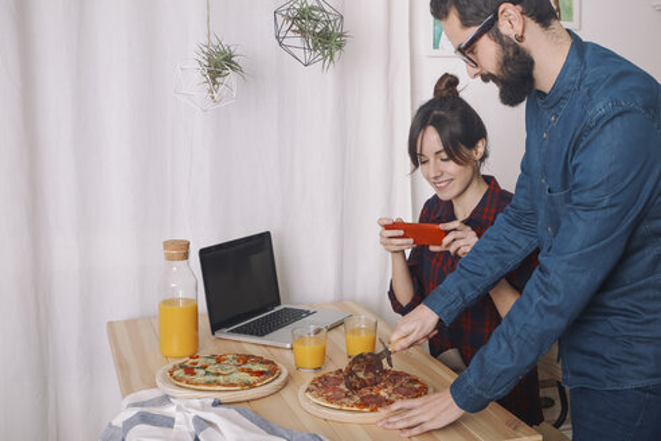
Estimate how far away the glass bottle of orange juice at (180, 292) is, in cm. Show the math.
Edge pixels: (178, 239), (178, 358)
Real size across the view ≈ 29.1 cm
Size in pixels = 358 - 239 = 119 px
Focal length ≈ 640 px
Distance = focal length · real size / size in pixels = 640 · 29.1 / 119 = 156.5 cm
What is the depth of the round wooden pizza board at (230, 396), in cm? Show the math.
Edge pixels: (155, 381), (287, 381)
Real size across the view ≈ 26.6 cm
Size in pixels = 287 - 155 = 132 px
Distance = focal length · real size / size in pixels = 640 · 26.6 / 132 = 129.0 cm
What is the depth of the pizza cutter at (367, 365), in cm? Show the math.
Edge pixels: (343, 377), (392, 360)
Real size across the view ≈ 10.6 cm
Size in pixels = √((392 - 343)² + (377 - 360)²) = 52 px
Distance = focal length · real size / size in pixels = 640 · 10.6 / 52 = 130.5 cm
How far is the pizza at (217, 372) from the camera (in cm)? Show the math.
Edge pixels: (167, 371), (280, 371)
Real size across the view ≈ 24.4 cm
Size in pixels = 280 - 167 = 113 px
Distance = focal length · real size / size in pixels = 640 · 24.4 / 113 = 138.2 cm
